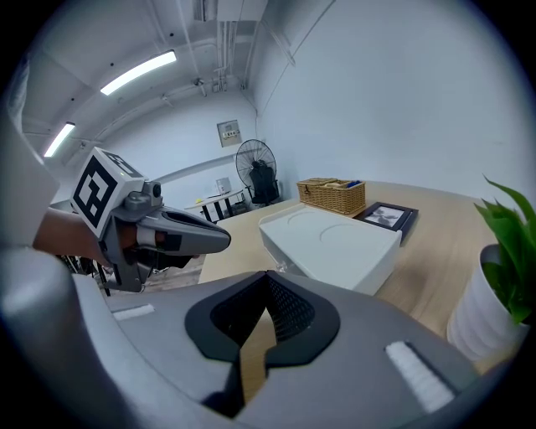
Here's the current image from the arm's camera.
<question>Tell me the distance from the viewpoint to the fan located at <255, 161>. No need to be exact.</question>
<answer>196 centimetres</answer>
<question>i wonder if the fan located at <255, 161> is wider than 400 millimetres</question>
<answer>yes</answer>
